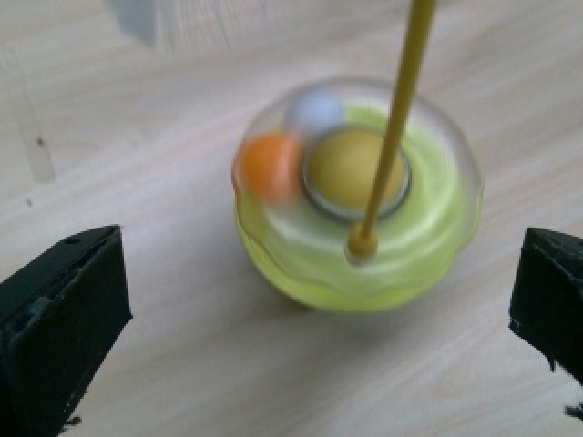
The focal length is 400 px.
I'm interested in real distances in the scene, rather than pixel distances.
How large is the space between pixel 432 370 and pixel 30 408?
0.155 m

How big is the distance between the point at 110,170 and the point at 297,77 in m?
0.109

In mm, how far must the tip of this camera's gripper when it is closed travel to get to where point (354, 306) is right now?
31

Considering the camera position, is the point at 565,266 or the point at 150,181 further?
the point at 150,181

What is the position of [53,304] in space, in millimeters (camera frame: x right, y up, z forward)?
(-39, -14, 64)

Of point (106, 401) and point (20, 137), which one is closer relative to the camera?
point (106, 401)

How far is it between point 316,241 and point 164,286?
3.23 inches

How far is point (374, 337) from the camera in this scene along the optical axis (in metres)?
0.174

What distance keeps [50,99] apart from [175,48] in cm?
7.1

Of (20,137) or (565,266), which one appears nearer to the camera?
(565,266)

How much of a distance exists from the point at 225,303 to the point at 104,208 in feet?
0.241

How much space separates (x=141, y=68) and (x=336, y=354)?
0.177 m

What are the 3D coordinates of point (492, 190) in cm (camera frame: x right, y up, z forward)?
(10.1, 1.4, 20.0)

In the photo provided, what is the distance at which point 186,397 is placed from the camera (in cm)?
16.2

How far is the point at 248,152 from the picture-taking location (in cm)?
14.1

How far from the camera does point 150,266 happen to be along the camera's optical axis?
178 millimetres

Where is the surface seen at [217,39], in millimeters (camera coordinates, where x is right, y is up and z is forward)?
(-41, 100, 220)

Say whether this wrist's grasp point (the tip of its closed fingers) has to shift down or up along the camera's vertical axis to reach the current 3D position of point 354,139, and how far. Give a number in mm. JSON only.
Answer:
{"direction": "up", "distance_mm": 35}

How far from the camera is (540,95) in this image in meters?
0.220

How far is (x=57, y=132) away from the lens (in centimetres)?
19.6

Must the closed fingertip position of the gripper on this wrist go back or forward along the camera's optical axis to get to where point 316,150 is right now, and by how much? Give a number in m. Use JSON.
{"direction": "forward", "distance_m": 0.025}

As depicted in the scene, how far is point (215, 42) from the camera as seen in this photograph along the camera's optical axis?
8.61 inches

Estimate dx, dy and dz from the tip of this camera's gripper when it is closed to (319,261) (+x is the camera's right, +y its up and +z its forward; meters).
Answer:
(0.002, -0.006, 0.016)

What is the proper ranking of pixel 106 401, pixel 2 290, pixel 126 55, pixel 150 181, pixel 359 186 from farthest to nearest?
1. pixel 126 55
2. pixel 150 181
3. pixel 106 401
4. pixel 359 186
5. pixel 2 290

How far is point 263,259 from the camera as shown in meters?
0.137

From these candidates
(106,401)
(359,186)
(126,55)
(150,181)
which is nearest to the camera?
(359,186)

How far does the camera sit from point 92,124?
0.199 m
